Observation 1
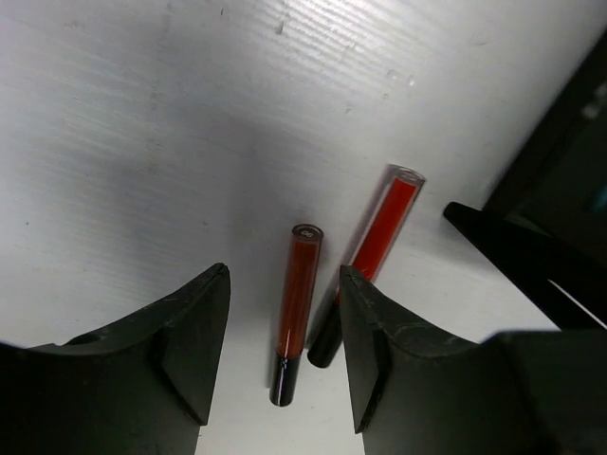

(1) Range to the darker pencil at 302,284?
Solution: 15.9 cm
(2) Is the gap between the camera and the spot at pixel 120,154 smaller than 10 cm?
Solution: no
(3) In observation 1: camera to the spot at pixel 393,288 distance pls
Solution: 18.4 cm
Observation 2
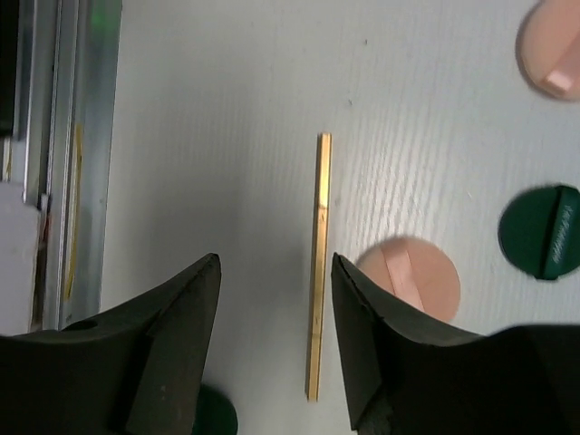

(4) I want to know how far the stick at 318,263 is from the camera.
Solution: 20.4 cm
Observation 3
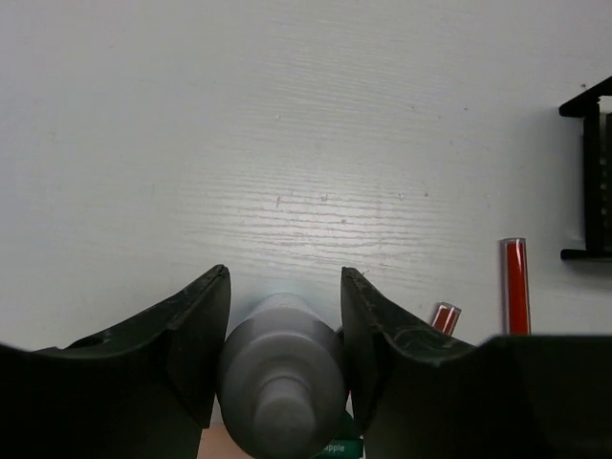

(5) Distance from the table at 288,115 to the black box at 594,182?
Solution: 20.6 cm
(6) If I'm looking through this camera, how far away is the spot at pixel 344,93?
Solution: 25.3 cm
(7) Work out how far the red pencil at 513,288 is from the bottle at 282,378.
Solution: 20.0 cm
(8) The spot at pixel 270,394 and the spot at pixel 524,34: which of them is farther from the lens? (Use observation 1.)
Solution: the spot at pixel 270,394
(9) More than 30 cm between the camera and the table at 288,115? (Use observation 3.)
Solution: no
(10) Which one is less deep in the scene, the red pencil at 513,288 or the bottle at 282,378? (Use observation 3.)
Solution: the bottle
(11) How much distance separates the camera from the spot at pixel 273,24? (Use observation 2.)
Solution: 19.5 cm
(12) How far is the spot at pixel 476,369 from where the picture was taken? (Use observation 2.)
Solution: 4.1 cm
